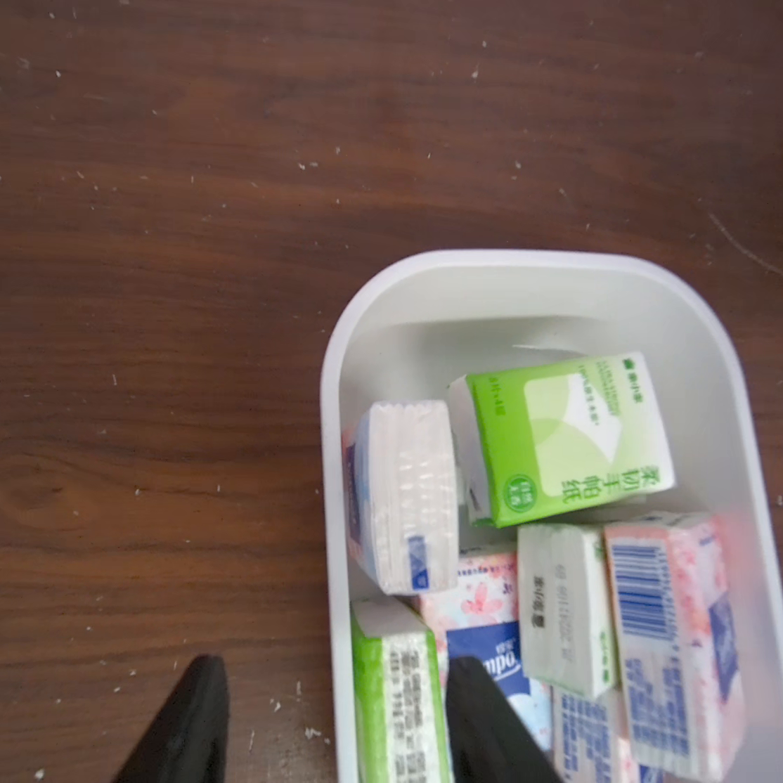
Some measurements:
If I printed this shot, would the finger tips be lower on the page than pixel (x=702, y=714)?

no

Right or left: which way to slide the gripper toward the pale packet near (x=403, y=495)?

right

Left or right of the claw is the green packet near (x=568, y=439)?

right

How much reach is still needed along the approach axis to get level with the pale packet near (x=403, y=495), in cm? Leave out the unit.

4.8

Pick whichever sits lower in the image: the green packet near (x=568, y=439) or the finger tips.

the finger tips

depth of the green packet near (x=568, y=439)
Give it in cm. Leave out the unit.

17.3

